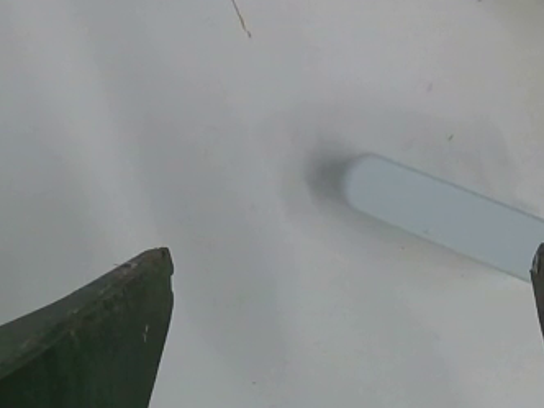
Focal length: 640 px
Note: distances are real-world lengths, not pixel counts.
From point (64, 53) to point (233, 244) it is 13.0 centimeters.
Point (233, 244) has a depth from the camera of 32.8 centimeters.
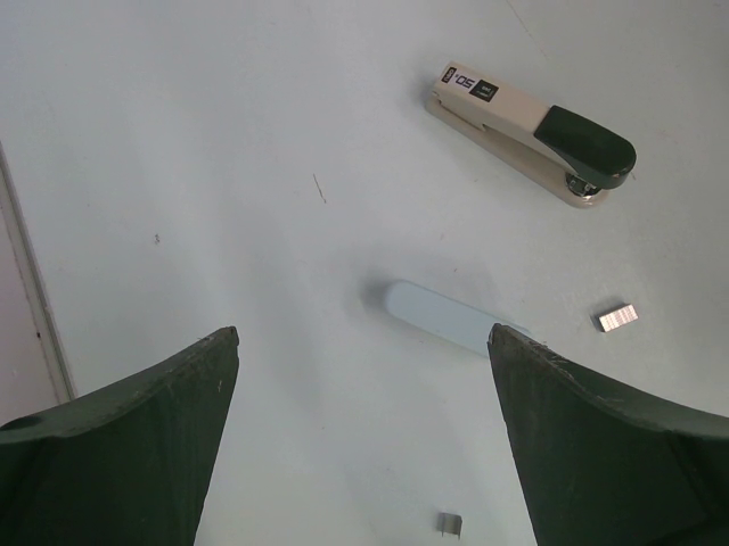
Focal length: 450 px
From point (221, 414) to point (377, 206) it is 23.8 centimeters.
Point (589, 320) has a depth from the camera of 33.0 centimeters.
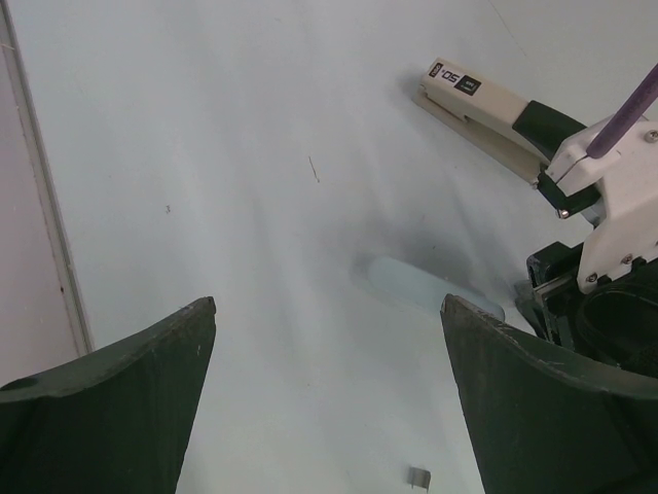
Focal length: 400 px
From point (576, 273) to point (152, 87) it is 37.2 centimeters.
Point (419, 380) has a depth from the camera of 33.2 centimeters.
